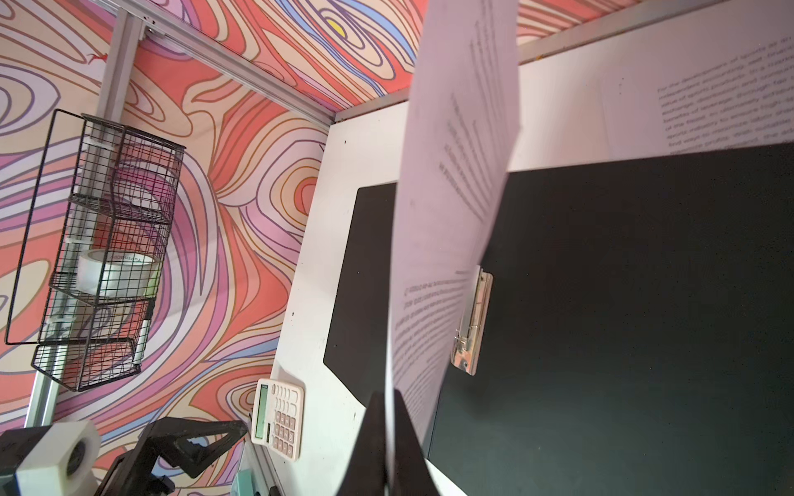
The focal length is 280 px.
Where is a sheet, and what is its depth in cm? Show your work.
Position in the image: (704, 95)
Endpoints: (696, 31), (708, 149)
Size in pixels = sqrt((708 - 696)^2 + (149 - 31)^2) = 119 px
Physical size: about 8.9 cm
Distance = focal length * physical size / size in pixels = 280 * 8.9 / 119 = 20.9 cm
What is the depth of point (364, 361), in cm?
41.4
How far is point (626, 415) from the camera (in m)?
0.197
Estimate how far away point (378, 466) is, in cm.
6.3
